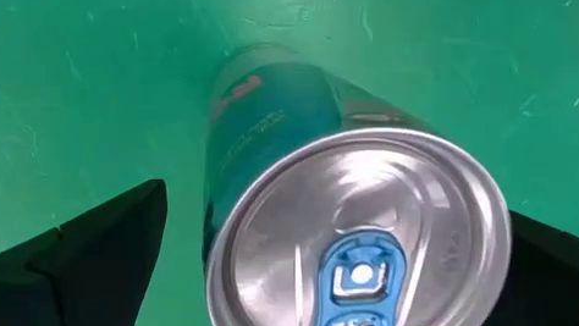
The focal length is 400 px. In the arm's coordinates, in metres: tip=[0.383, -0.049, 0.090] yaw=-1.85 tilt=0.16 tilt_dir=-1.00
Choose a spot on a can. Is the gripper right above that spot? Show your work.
Can: at (357, 220)
Spot straight below the gripper: (298, 197)
Gap right in the image: about 0.001 m
Gap up in the image: about 0.013 m, after correcting for the viewing angle (in raw pixels, the point is below the landing spot)
Image right, in the arm's axes = (cos(yaw), sin(yaw)) = (cos(-1.85), sin(-1.85)) = (-0.276, -0.961)
Image up, in the arm's axes = (-sin(yaw), cos(yaw)) = (0.961, -0.276)
Move = gap right * image right + gap up * image up = 0.001 * (-0.276, -0.961) + 0.013 * (0.961, -0.276) = (0.012, -0.005) m
Target = tip + move = (0.383, -0.049) + (0.012, -0.005) = (0.395, -0.054) m
Length of the move = sqrt(0.012^2 + (-0.005)^2) = 0.013 m
Lined up (within 0.02 m)? 0.013 < 0.02, so yes
